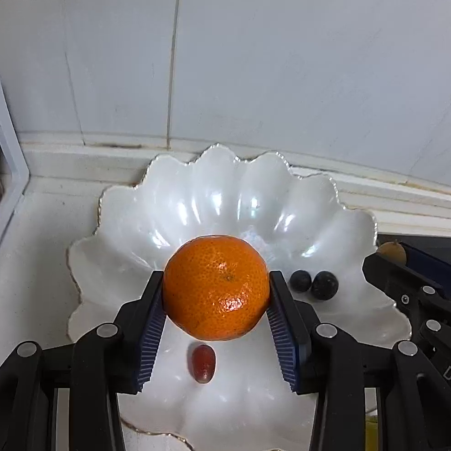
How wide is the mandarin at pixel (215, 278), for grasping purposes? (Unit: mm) Somewhere near 40 mm.
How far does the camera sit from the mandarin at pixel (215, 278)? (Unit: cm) The mandarin at pixel (215, 278) sits about 9.8 cm away.
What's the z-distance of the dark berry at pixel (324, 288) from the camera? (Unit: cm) 24.4 cm or so.
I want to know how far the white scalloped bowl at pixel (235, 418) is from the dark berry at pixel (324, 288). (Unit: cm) 14.3 cm or so.
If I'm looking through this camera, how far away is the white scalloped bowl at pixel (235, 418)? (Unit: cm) Looks like 16.5 cm.
